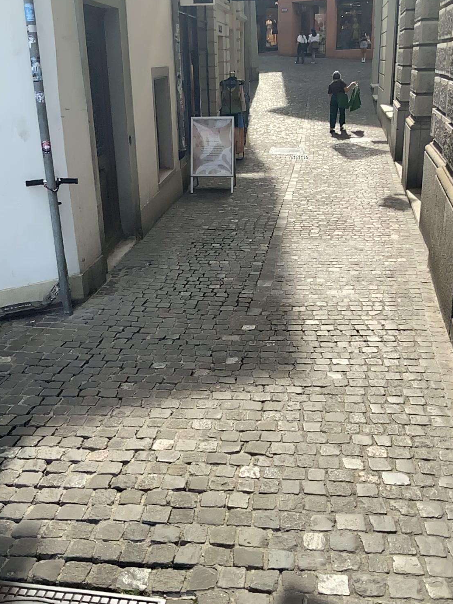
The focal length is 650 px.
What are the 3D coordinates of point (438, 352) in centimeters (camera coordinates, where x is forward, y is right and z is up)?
(393, 129, -31)

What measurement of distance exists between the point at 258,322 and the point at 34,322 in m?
1.56

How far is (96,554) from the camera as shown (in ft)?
7.51

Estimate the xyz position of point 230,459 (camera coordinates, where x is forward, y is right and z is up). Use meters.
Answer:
(2.86, 0.02, -0.68)

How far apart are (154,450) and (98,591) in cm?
87

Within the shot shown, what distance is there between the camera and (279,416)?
324 cm

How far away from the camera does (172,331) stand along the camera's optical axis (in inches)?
173

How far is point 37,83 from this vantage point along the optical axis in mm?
4404

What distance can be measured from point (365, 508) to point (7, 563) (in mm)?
1294

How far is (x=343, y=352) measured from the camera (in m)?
4.01

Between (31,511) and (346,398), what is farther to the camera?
(346,398)

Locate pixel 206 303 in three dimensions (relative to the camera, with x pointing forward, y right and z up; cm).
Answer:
(489, -15, -1)

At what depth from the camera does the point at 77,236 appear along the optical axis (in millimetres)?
4942

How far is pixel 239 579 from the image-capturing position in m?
2.16

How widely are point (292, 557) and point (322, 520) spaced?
238 mm

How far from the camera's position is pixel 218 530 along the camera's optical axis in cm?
240

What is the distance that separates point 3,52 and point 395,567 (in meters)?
3.77

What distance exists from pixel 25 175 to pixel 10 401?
5.70ft

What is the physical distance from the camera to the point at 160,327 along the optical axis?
4462mm
